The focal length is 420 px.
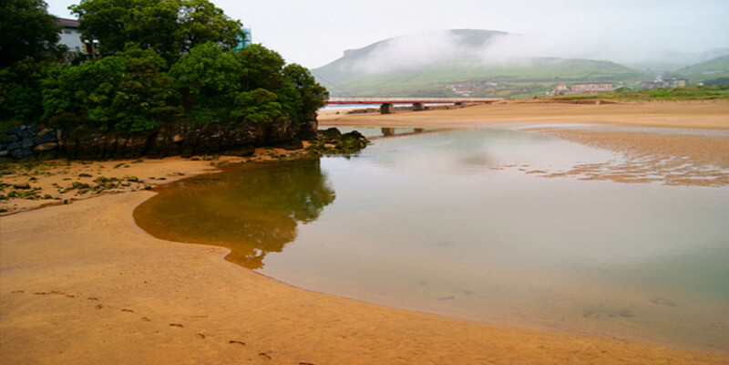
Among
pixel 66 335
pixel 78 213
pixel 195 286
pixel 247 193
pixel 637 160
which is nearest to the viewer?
pixel 66 335

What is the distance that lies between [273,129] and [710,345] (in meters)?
31.9

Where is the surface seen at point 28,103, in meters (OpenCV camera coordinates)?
(-22.38, -5.25, 27.78)

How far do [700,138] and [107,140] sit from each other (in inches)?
1716

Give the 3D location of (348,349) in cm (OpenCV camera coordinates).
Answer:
(-24, 254, 638)

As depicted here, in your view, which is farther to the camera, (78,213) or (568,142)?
(568,142)

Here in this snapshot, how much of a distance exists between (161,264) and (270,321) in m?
4.59

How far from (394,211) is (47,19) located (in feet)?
104

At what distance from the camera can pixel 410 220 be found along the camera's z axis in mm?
15078

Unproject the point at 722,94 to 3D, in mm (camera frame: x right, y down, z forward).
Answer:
(59192, -14553, 69000)

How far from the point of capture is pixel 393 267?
10.7m

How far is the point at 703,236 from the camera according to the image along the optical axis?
12281mm

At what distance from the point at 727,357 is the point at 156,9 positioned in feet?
124

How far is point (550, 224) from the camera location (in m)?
14.1

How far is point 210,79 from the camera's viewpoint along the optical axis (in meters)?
30.5

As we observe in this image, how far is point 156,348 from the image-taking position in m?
6.34

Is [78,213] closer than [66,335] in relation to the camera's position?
No

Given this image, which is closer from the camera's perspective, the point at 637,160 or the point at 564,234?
the point at 564,234

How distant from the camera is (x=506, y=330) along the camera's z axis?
7.25 metres

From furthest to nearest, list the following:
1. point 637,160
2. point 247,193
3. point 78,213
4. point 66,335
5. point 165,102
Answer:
point 165,102 → point 637,160 → point 247,193 → point 78,213 → point 66,335

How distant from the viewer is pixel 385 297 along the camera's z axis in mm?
8828

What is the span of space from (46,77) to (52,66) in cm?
88

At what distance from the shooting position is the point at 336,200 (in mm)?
18938
